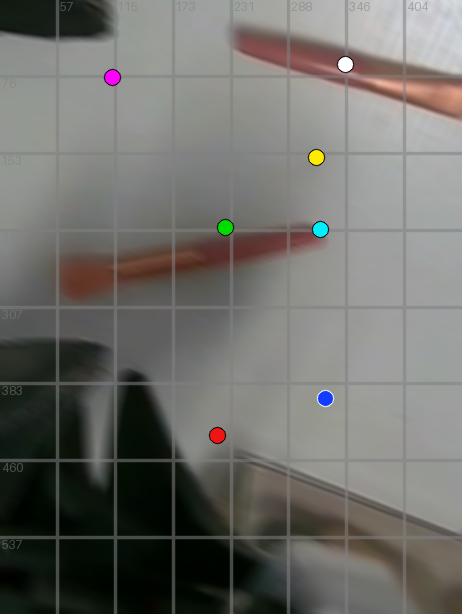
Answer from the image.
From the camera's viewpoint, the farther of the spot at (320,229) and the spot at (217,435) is the spot at (217,435).
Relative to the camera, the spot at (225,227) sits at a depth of 0.345 metres.
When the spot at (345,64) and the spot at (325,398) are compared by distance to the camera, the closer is the spot at (345,64).
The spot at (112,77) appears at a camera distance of 0.310 metres.
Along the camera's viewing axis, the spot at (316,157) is 0.321 metres out.
